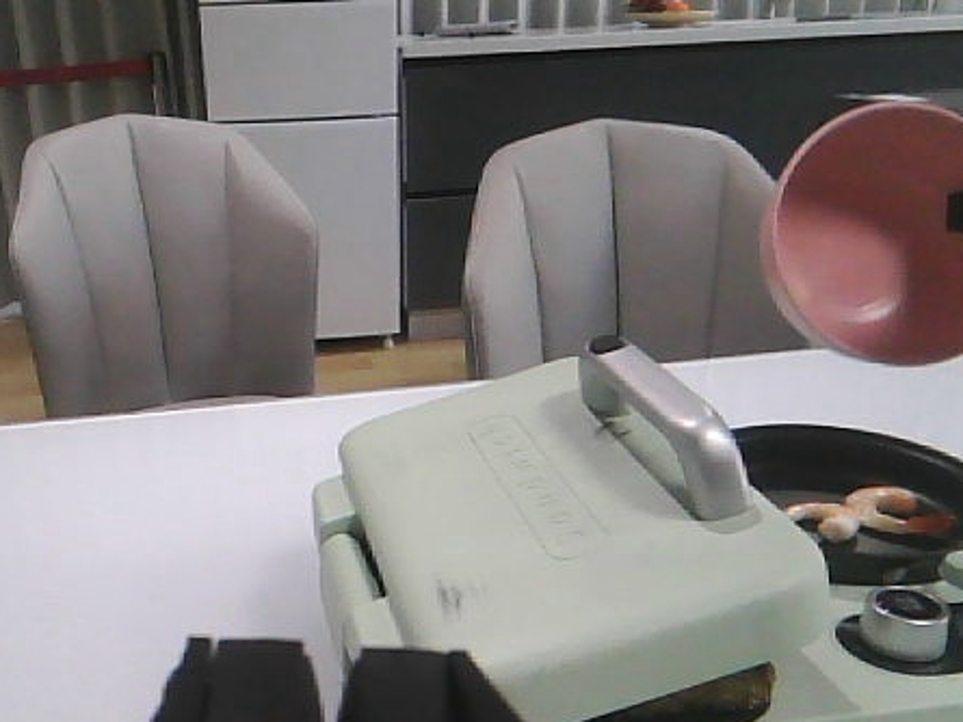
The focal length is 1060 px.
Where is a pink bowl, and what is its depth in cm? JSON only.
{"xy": [868, 271], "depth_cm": 55.9}
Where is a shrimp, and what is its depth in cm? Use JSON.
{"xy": [888, 509], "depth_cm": 58.6}
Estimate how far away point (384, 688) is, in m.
0.11
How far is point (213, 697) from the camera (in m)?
0.10
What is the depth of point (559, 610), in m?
0.42
